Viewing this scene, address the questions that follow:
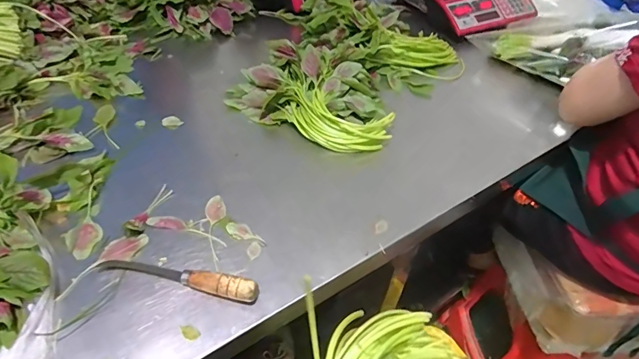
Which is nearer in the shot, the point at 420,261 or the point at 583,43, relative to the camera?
the point at 583,43

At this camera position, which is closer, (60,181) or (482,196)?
(60,181)

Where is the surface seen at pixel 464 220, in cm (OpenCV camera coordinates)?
(39.4, 11.1, 111.8)

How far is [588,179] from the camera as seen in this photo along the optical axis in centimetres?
65.0

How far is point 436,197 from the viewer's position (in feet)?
2.125

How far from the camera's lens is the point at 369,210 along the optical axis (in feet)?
2.015

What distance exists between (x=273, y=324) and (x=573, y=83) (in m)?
0.587

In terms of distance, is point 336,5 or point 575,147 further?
point 336,5

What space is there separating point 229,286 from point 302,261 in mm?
104

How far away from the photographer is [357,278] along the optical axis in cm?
58.3

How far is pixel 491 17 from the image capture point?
1.014 metres

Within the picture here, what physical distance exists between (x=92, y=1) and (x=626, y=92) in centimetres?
103.2

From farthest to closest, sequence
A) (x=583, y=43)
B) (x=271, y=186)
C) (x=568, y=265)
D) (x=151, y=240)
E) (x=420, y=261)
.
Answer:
(x=420, y=261)
(x=583, y=43)
(x=568, y=265)
(x=271, y=186)
(x=151, y=240)

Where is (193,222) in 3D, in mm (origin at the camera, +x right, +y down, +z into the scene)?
(-178, 61, 580)

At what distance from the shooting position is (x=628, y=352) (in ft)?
2.505

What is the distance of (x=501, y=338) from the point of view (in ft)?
4.130

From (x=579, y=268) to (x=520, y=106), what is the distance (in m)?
0.351

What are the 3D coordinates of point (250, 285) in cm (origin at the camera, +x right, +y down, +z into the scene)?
(-8.2, 12.7, 49.0)

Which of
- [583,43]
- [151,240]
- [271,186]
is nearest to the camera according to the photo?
[151,240]

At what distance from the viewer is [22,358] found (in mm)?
425

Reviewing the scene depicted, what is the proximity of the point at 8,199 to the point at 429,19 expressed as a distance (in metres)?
0.973

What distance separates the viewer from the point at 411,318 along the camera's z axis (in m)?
0.430

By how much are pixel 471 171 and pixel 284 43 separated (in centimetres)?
40.9
